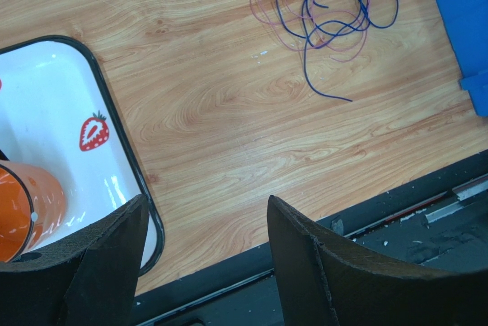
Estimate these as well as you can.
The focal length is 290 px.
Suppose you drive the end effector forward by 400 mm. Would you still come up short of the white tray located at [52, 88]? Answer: nope
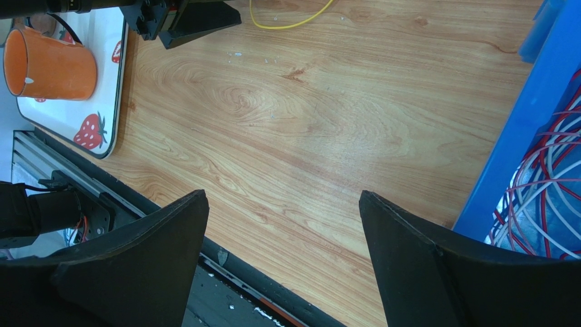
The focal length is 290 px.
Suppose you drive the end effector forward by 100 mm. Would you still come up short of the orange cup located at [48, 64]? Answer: yep
